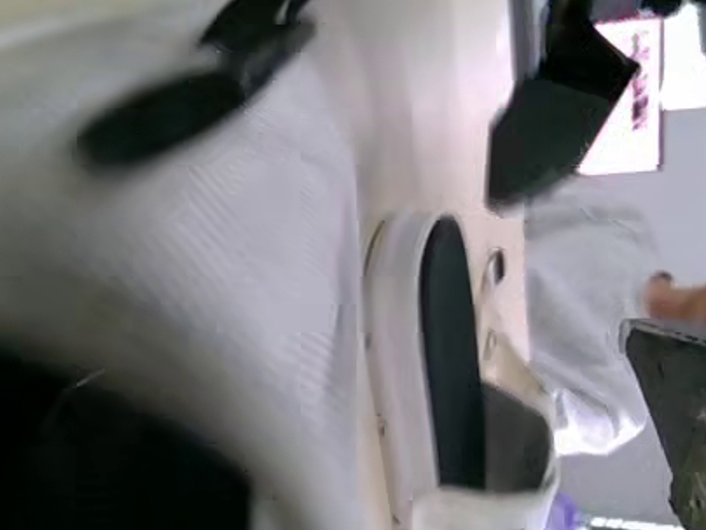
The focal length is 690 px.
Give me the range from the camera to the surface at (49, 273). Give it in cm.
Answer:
5.8 cm.
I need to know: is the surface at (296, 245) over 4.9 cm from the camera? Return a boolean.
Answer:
True
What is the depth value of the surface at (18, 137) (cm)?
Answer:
7.0 cm.
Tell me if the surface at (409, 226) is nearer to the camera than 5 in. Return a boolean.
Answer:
False
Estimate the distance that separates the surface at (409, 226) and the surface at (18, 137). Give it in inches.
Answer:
9.1 in.
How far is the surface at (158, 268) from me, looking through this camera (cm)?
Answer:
6.5 cm.
